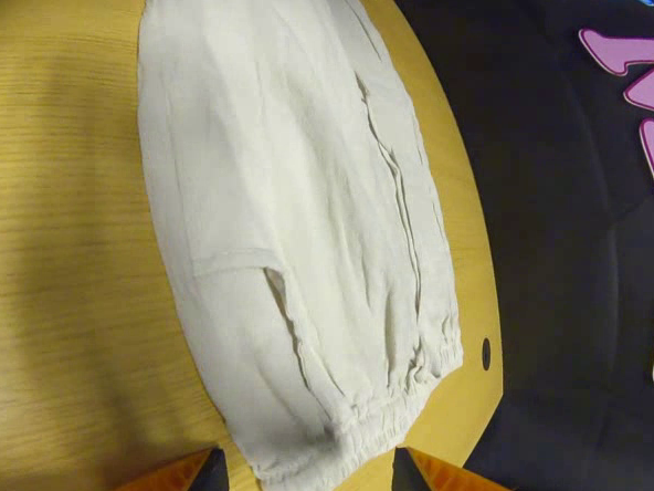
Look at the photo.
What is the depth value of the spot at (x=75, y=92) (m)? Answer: 0.107 meters.
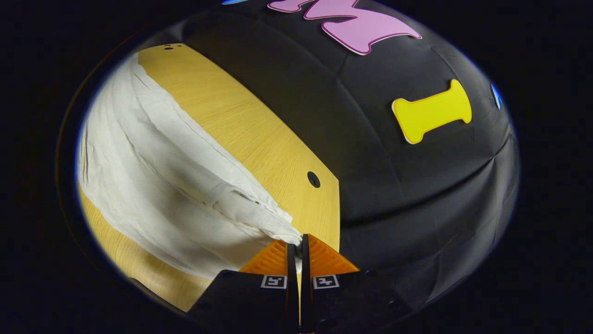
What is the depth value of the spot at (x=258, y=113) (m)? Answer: 0.395 meters.
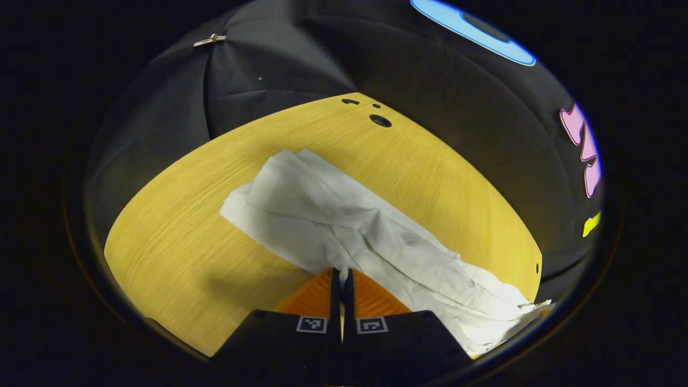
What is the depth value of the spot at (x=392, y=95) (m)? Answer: 0.362 meters.
